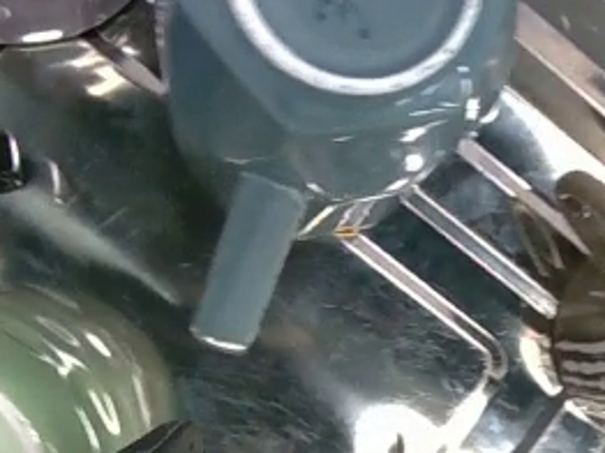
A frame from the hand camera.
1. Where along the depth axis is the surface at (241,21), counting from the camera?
roughly 16.4 cm
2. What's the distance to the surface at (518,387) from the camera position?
roughly 27.6 cm
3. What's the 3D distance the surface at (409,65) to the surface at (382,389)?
roughly 13.4 cm
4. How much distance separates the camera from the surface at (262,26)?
roughly 16.4 cm
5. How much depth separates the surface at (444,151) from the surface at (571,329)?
roughly 8.4 cm
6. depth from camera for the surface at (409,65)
roughly 16.5 cm
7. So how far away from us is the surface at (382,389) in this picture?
roughly 27.4 cm
